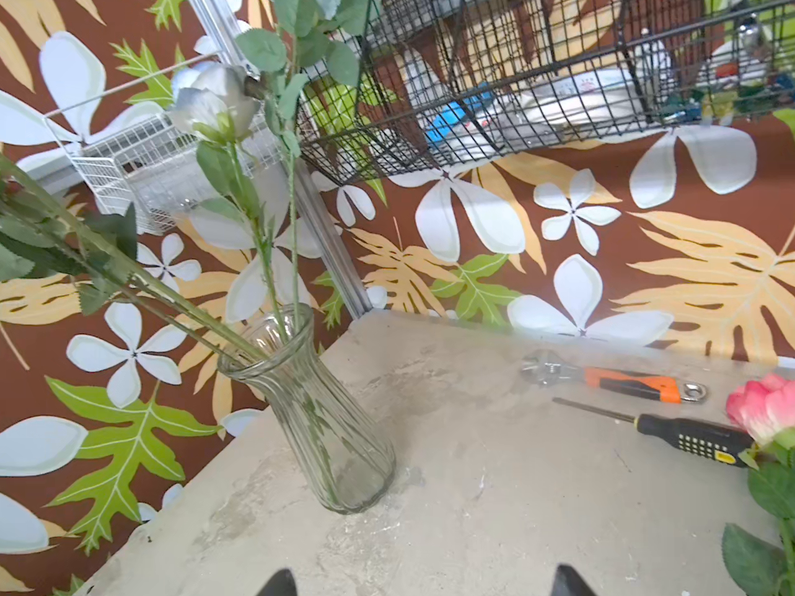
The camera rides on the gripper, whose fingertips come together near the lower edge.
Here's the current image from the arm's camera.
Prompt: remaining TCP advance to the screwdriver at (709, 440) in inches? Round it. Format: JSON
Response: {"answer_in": 9}

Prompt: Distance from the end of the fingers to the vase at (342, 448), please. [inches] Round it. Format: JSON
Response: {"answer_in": 14}

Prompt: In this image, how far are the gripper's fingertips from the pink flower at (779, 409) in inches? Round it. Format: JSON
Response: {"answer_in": 14}

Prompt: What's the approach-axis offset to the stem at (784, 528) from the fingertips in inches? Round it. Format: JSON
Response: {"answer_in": 6}

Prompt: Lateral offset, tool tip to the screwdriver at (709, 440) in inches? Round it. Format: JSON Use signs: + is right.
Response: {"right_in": 10}

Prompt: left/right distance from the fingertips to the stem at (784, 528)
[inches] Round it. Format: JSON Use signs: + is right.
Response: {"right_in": 10}

